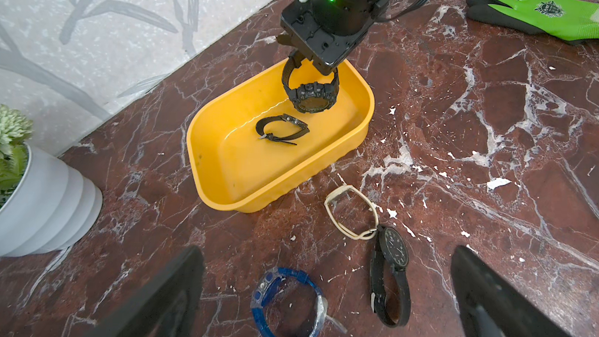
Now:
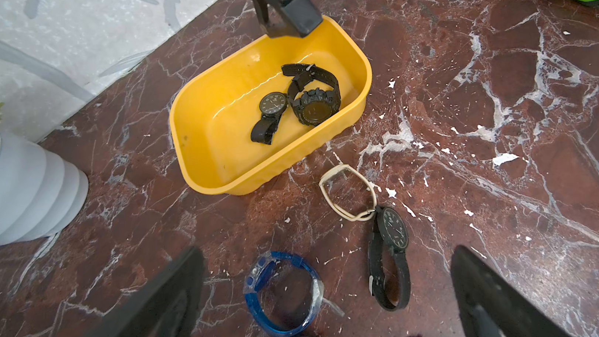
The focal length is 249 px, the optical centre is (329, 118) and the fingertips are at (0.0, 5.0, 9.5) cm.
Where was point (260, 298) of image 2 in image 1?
[265, 314]
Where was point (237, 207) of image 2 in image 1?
[245, 224]
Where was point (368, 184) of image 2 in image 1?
[370, 204]
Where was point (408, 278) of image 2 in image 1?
[408, 296]
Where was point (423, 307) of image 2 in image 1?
[423, 326]
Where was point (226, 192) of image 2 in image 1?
[236, 209]
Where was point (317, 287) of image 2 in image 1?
[321, 303]
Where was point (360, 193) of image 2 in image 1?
[362, 213]
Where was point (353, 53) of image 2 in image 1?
[356, 81]
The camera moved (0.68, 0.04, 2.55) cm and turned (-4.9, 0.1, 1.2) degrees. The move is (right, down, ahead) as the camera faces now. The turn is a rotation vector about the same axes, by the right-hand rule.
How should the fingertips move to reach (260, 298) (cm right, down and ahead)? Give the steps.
In image 1: (265, 314)
Lens distortion: small, but non-square pixels can throw off triangulation
Depth by eye ≈ 26.9 cm
Right of the camera ≈ -7.5 cm
Down from the camera ≈ 18.2 cm
From the fingertips = (right, down, depth) − fingertips = (-7.5, 18.2, 26.9) − (0.0, 5.0, 9.5) = (-7.5, 13.2, 17.4) cm
If I closed now, would that point be between the fingertips? no
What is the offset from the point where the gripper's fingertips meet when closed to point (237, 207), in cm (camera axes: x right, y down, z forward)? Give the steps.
In image 1: (245, 224)
Lens distortion: small
With the camera's turn undone = (245, 224) rotated by (4.9, -0.1, -1.2) degrees = (249, 201)
Shift in x = 249 − 237 = 12 px
Pixels from centre = 249 − 329 = -80 px
Depth = (focal length × move right − pixels from centre × move ahead) / shift = (249 × 0.68 − (-80) × 2.55) / 12 = (169.32 − (-204)) / 12 = 373.32 / 12 = 31.1 cm
Right of the camera ≈ -11.5 cm
Down from the camera ≈ 10.4 cm
From the fingertips = (right, down, depth) − fingertips = (-11.5, 10.4, 31.1) − (0.0, 5.0, 9.5) = (-11.5, 5.4, 21.6) cm
If I closed now, would that point be between the fingertips? no
